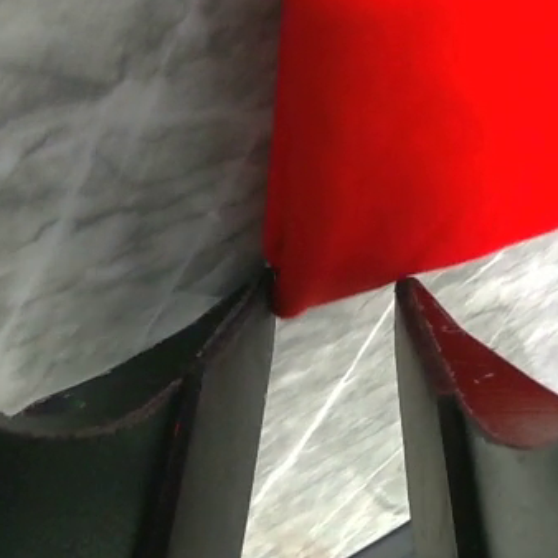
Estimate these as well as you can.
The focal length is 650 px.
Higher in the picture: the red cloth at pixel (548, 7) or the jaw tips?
The red cloth at pixel (548, 7) is higher in the picture.
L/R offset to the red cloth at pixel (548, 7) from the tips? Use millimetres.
Probably 47 millimetres right.
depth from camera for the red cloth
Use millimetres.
Estimated at 141 millimetres.
